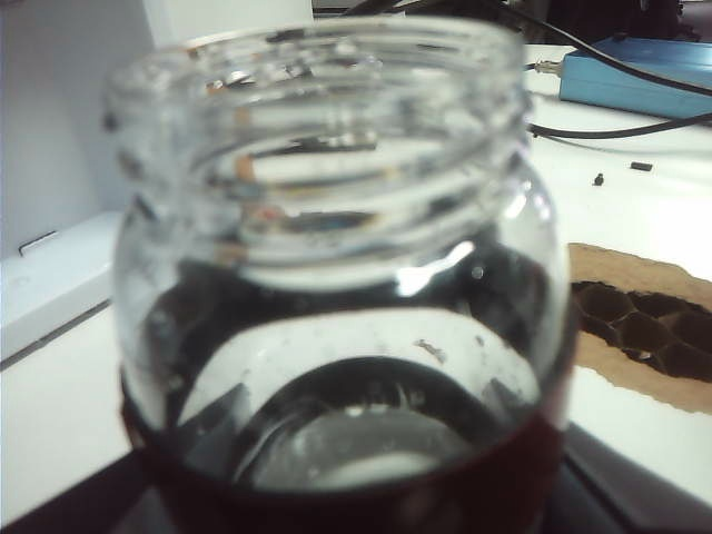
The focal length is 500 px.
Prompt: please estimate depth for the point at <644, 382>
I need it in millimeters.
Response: Estimated at 180 mm.

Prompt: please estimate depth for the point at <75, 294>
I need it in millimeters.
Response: Estimated at 238 mm.

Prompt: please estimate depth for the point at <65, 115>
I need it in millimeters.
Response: Estimated at 234 mm.

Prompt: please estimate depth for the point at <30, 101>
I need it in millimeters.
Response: Estimated at 220 mm.

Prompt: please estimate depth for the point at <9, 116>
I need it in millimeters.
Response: Estimated at 216 mm.

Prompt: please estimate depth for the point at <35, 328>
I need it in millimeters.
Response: Estimated at 227 mm.

